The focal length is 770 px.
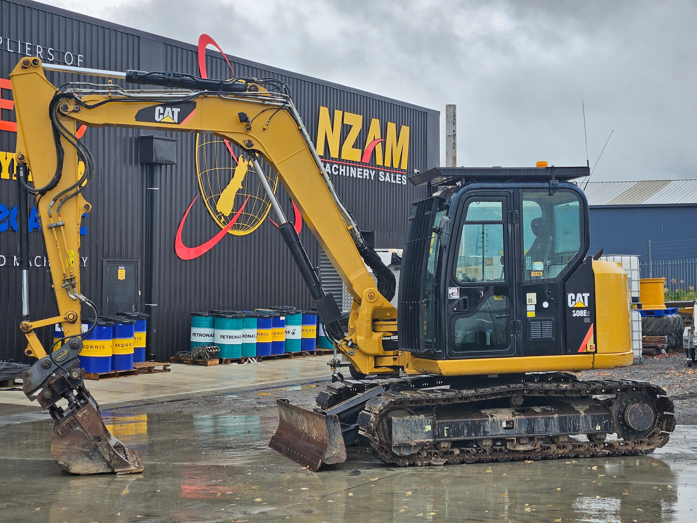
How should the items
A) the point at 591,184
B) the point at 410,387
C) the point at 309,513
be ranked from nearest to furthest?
the point at 309,513
the point at 410,387
the point at 591,184

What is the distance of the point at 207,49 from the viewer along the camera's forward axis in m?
20.0

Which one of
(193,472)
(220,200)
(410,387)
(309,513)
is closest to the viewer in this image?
(309,513)

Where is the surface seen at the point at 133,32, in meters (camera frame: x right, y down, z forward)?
(-5.10, -5.43, 18.20)

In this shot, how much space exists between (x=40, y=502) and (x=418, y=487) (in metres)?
3.53

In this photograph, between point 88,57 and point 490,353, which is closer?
point 490,353

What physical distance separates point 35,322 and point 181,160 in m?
11.9

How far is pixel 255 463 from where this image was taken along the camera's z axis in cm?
859

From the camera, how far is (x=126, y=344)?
16266mm

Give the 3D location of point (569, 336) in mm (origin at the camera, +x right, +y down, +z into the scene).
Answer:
(2580, 871, 8969)

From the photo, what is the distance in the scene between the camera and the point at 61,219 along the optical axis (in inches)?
332

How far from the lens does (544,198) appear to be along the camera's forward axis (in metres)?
8.98

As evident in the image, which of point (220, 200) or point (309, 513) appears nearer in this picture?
point (309, 513)

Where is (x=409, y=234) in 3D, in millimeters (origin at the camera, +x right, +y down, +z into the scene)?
(768, -339, 9617)

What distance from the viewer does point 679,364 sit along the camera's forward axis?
19359 millimetres

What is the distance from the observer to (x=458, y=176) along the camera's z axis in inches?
354

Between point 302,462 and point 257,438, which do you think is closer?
point 302,462

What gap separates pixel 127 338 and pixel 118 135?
4971mm

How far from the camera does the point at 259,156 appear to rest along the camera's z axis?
31.5ft

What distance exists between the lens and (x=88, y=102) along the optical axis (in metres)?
8.66

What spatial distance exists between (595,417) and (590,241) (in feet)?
7.68

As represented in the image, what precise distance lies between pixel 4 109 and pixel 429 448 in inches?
472

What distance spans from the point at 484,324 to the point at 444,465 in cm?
164
